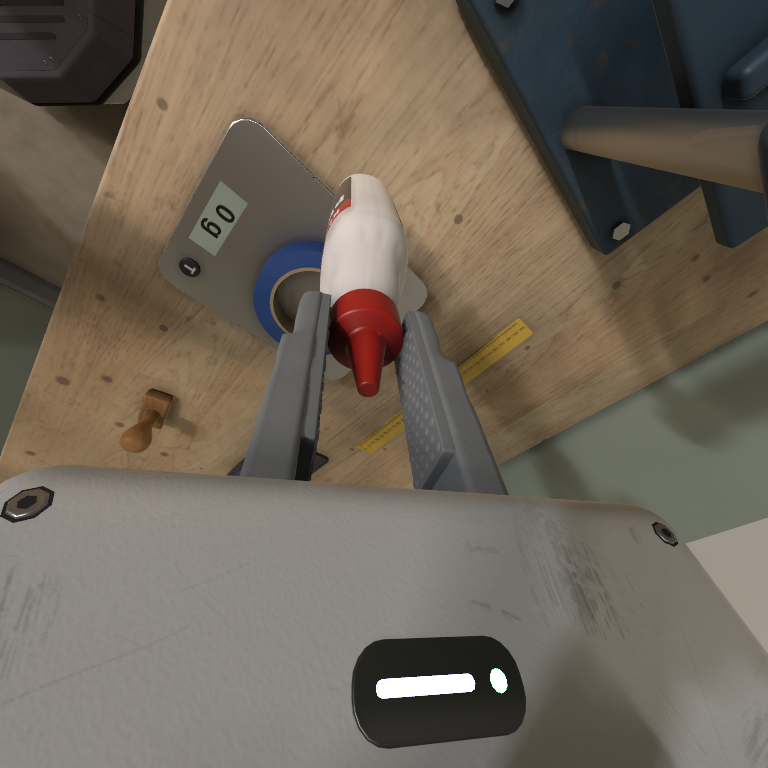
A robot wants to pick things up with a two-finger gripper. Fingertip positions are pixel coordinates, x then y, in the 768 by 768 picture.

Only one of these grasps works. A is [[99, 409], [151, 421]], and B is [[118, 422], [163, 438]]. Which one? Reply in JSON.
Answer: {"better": "B", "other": "slips"}

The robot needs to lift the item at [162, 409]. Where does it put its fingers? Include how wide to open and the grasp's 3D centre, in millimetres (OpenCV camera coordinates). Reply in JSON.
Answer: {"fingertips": [[117, 423], [165, 437]], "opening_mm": 53, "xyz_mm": [-303, 58, 400]}

